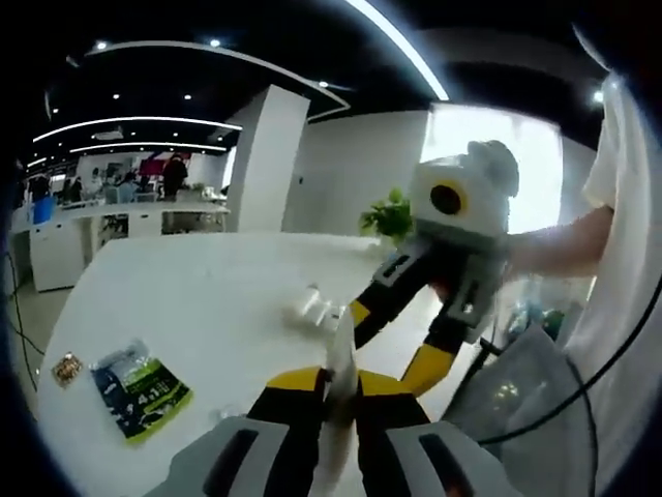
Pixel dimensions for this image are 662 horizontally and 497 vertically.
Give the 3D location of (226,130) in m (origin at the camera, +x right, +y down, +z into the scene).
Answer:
(-2.645, -3.191, 3.780)

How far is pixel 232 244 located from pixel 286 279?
15.65 inches

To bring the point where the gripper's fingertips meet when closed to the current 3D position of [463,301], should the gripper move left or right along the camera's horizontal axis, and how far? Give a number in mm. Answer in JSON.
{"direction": "right", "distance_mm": 80}

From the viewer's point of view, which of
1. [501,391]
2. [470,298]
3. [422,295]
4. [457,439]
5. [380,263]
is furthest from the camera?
[380,263]

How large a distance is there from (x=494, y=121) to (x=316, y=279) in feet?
8.672

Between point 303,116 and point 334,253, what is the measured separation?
2.501 meters

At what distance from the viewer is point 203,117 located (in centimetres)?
300.7

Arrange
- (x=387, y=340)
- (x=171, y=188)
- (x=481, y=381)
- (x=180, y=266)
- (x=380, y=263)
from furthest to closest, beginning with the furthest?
(x=171, y=188)
(x=380, y=263)
(x=180, y=266)
(x=387, y=340)
(x=481, y=381)

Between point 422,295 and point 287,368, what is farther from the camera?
point 422,295

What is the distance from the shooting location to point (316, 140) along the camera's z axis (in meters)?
3.160

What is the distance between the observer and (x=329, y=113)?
113.07 inches

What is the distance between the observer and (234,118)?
122.90 inches

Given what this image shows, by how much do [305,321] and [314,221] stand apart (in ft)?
9.847

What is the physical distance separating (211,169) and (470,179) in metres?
6.131

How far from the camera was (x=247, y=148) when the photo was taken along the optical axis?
225.3 cm

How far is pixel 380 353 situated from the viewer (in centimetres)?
37.1

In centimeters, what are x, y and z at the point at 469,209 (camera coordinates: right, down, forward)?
(8.1, -3.8, 11.9)

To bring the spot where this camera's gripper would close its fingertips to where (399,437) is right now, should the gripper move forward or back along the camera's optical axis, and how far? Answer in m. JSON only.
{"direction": "back", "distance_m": 0.074}

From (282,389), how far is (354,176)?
3036 millimetres

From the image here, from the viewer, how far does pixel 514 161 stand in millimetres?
101

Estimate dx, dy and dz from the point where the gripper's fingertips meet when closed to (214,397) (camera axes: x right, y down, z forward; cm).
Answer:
(-15.3, 10.6, 7.9)

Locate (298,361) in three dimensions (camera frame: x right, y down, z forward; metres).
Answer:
(-0.065, 0.141, 0.311)

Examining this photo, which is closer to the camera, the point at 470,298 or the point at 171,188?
the point at 470,298

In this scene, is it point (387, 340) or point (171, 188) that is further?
point (171, 188)

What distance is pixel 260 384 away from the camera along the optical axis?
0.812 feet

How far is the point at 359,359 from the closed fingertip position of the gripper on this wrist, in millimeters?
245

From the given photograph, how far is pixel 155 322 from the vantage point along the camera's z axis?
0.280 meters
